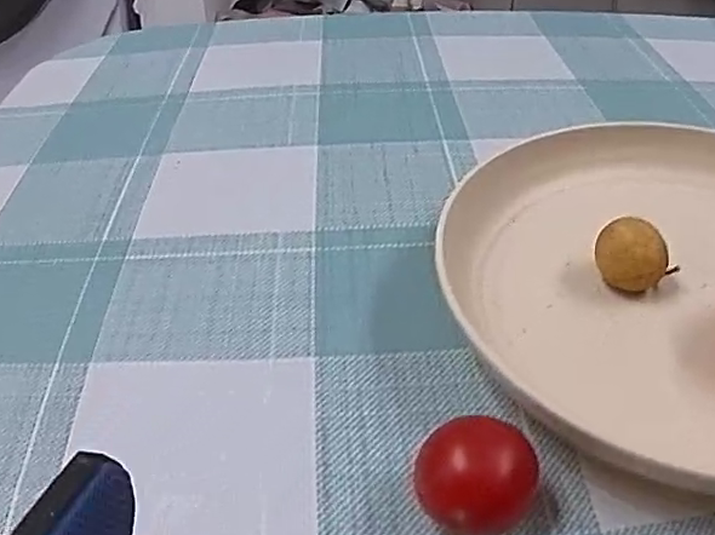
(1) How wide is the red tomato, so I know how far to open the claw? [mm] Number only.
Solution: 32
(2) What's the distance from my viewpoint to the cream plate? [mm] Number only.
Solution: 238
